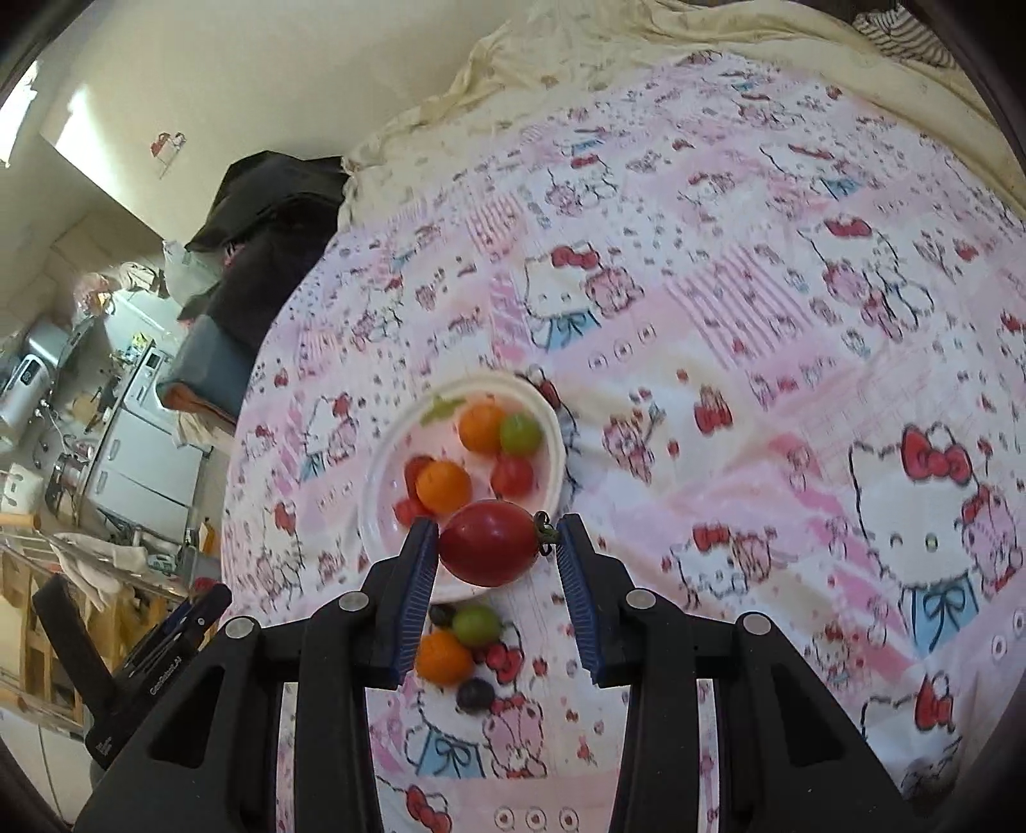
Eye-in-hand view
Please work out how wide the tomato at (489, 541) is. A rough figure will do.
roughly 3 cm

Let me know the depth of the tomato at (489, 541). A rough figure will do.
That's 12 cm.

